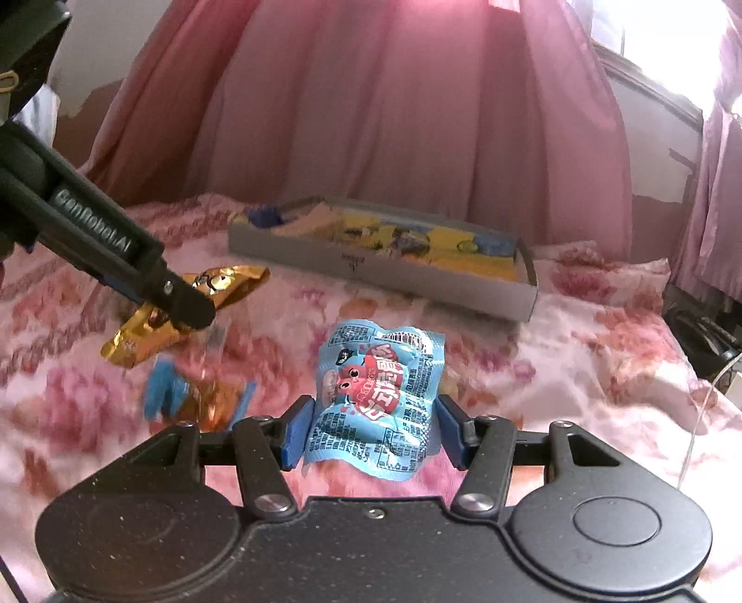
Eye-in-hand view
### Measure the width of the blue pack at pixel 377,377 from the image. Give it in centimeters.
about 4.7 cm

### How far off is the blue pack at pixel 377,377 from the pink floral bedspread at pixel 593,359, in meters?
about 0.276 m

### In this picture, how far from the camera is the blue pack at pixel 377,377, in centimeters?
about 13.9 cm

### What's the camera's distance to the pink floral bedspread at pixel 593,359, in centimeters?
about 30.2 cm

